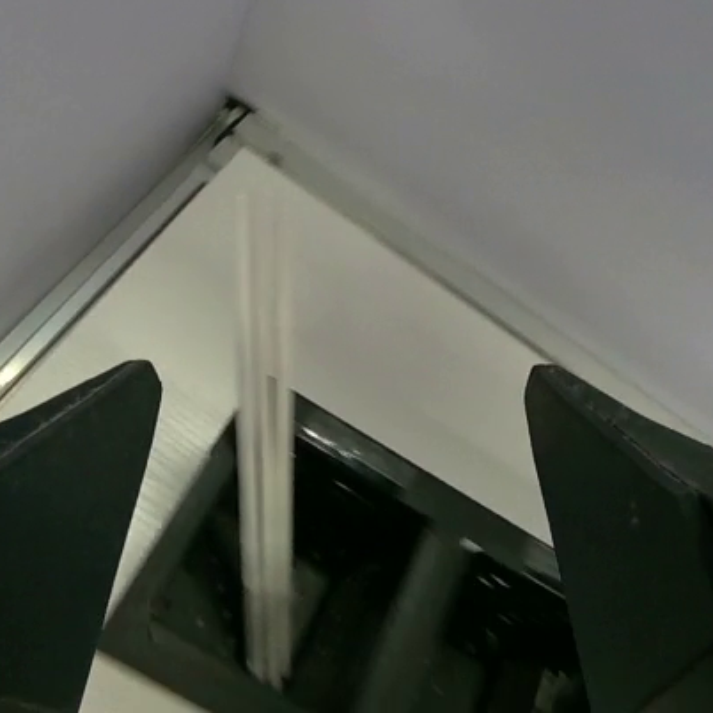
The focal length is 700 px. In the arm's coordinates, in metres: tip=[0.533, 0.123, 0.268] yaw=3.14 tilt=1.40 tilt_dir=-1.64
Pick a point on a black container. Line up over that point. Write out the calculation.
Black container: at (431, 607)
Going straight down, the gripper lands at: (238, 490)
Offset right in the image ≈ 0.070 m
Offset up in the image ≈ -0.036 m
Image right, in the arm's axes = (cos(yaw), sin(yaw)) = (cos(3.14), sin(3.14)) = (-1.000, 0.002)
Image up, in the arm's axes = (-sin(yaw), cos(yaw)) = (-0.002, -1.000)
Move = offset right × image right + offset up × image up = 0.070 × (-1.000, 0.002) + (-0.036) × (-0.002, -1.000) = (-0.070, 0.036) m
New position = tip + move = (0.533, 0.123) + (-0.070, 0.036) = (0.463, 0.159) m
Distance to move = √((-0.070)² + 0.036²) = 0.079 m
Already lined up (within 0.02 m)? 0.079 ≥ 0.02, so no
